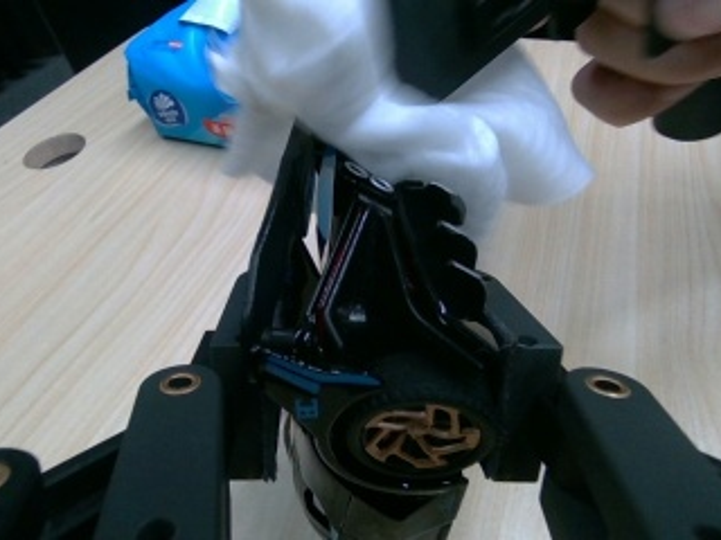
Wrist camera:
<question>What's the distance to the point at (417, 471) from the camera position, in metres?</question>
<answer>about 0.081 metres</answer>
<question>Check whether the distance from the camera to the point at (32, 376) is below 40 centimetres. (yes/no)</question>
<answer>yes</answer>
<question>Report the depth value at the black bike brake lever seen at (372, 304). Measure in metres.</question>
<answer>about 0.081 metres</answer>
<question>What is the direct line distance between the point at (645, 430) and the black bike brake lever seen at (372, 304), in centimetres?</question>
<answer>about 4.0 centimetres</answer>
